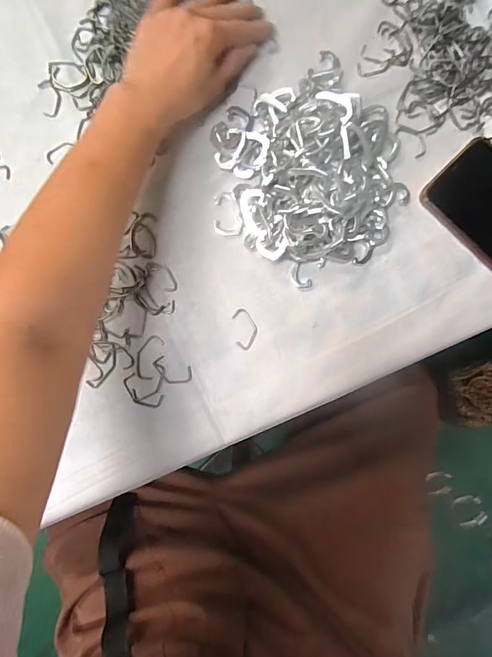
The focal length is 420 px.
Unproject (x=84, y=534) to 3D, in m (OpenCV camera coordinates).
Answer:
(-0.176, 0.224, 0.456)

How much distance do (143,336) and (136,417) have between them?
0.072 m

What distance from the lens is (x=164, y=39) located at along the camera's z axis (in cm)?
32.2

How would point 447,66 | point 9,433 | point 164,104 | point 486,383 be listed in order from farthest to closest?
point 486,383 > point 447,66 > point 164,104 > point 9,433

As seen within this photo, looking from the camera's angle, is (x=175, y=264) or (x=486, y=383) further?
(x=486, y=383)

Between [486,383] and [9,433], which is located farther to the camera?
[486,383]

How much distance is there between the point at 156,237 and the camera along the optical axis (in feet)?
1.243

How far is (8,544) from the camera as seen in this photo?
16.6 cm

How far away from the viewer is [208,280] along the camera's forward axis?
1.237 feet

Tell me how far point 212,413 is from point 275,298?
4.64 inches

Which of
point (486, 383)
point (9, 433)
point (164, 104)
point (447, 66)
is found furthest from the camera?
point (486, 383)

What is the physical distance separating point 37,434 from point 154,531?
305mm

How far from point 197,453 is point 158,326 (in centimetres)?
11.9

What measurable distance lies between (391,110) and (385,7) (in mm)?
95

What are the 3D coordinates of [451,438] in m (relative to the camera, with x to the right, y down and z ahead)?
(0.567, 0.304, 1.156)

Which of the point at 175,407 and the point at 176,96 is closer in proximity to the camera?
the point at 176,96

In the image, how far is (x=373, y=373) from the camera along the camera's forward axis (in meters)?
0.381

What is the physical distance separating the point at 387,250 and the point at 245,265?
129 millimetres

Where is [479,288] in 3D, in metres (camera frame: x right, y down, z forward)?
(0.210, -0.036, 0.378)

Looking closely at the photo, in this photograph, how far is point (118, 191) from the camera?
0.294 meters

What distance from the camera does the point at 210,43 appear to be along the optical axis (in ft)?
1.079

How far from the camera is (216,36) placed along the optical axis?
33.1 centimetres

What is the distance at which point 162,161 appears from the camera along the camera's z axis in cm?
38.3
